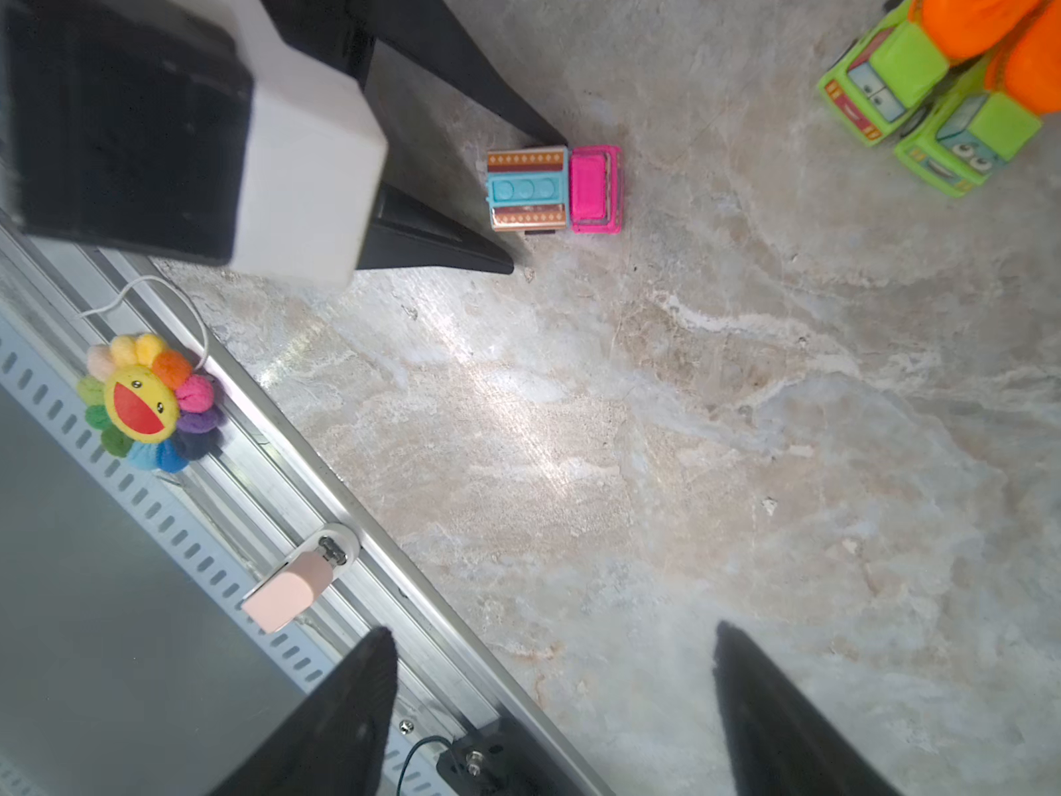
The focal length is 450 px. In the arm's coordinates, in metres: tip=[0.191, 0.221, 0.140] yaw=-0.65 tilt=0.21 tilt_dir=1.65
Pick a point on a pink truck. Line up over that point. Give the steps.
Pink truck: at (552, 190)
Going straight down, the gripper lands at: (589, 419)
Offset right in the picture ≈ -0.014 m
Offset up in the picture ≈ 0.095 m
Picture right, in the arm's axes = (cos(yaw), sin(yaw)) = (cos(-0.65), sin(-0.65)) = (0.796, -0.605)
Picture up, in the arm's axes = (-sin(yaw), cos(yaw)) = (0.605, 0.796)
Move = offset right * picture right + offset up * picture up = -0.014 * (0.796, -0.605) + 0.095 * (0.605, 0.796) = (0.046, 0.084) m
Goal = tip + move = (0.191, 0.221) + (0.046, 0.084) = (0.237, 0.305) m
Length of the move = sqrt(0.046^2 + 0.084^2) = 0.096 m
Lined up to begin with (within 0.02 m)? 0.096 >= 0.02, so no
